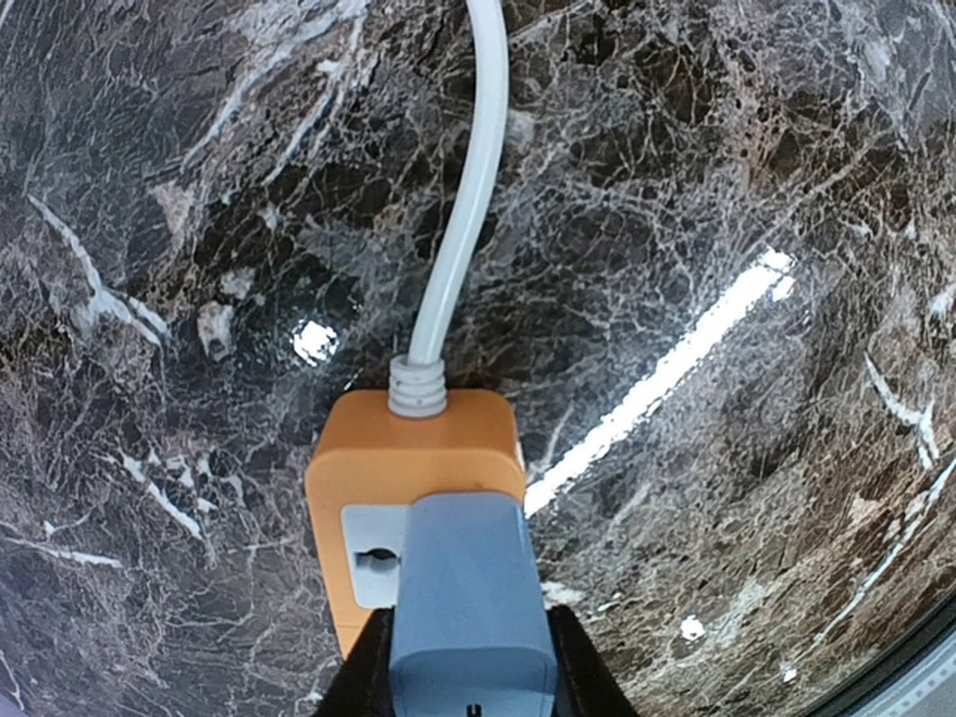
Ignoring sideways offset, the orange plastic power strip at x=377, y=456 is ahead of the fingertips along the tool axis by 2.4 cm.
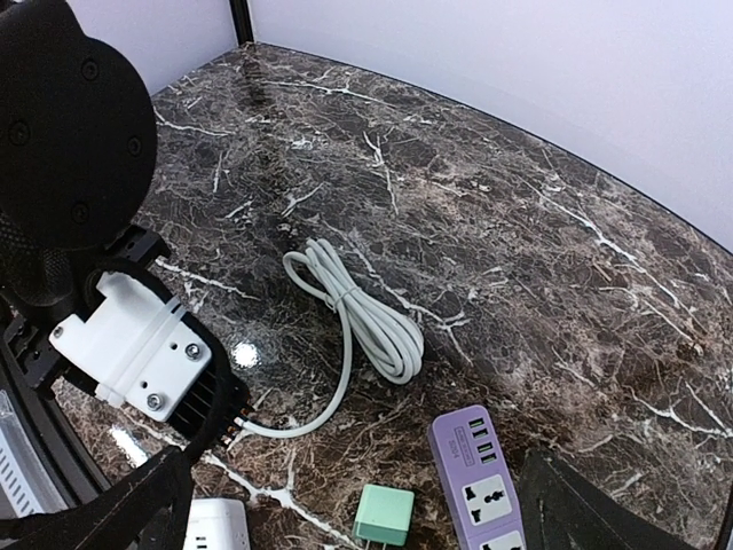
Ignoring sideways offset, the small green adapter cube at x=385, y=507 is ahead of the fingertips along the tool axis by 10.0 cm.
